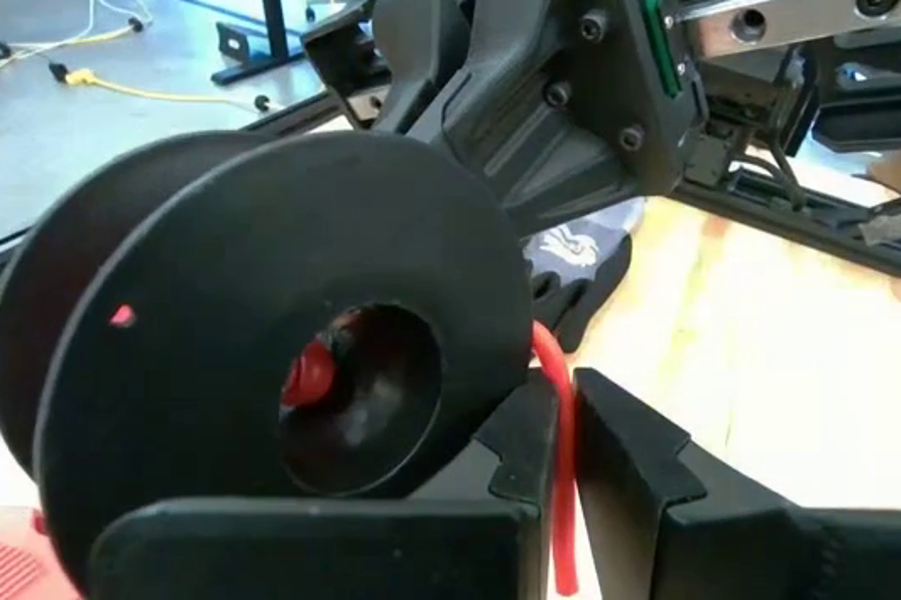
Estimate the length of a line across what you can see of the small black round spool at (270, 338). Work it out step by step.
True size ≈ 6.5 cm
Edges: (42, 406), (522, 265)
Size in the image = √((522 - 42)² + (406 - 265)²) = 500 px
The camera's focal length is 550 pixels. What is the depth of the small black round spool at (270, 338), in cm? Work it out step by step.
Distance from the camera = focal length · true size / size in the image = 550 · 6.5 / 500 = 7.2 cm
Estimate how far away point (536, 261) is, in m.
0.392
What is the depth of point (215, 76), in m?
2.566
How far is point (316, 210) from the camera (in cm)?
6.8
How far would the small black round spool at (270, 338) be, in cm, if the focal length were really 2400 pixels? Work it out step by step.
Distance from the camera = focal length · true size / size in the image = 2400 · 6.5 / 500 = 31.2 cm
